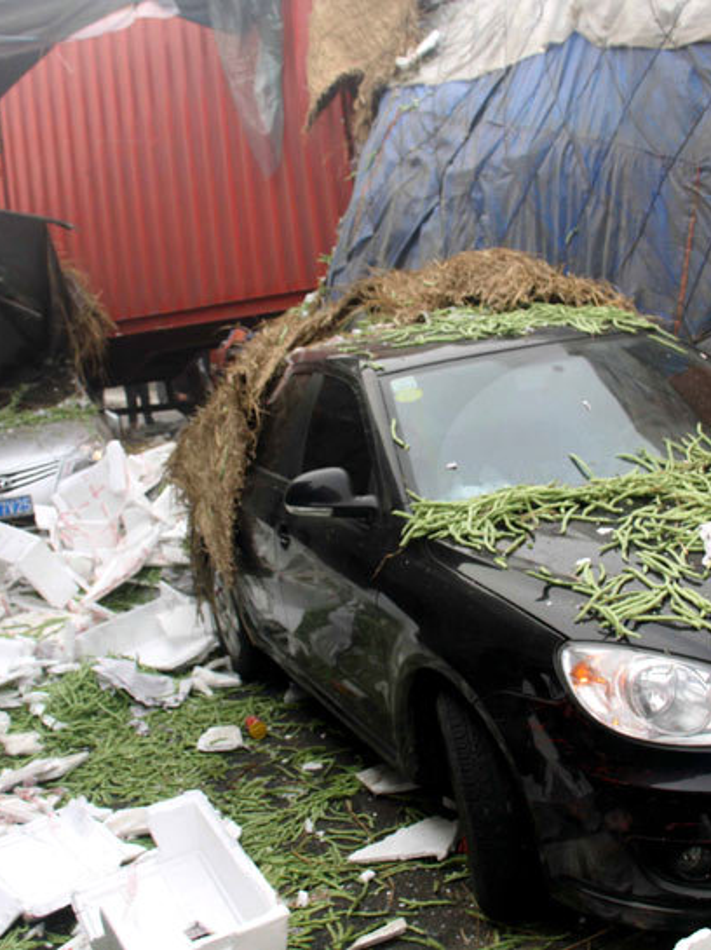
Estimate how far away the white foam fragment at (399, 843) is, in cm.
337.5
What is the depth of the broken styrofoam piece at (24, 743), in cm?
473.0
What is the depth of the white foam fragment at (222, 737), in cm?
450.4
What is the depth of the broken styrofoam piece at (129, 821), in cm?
378.5
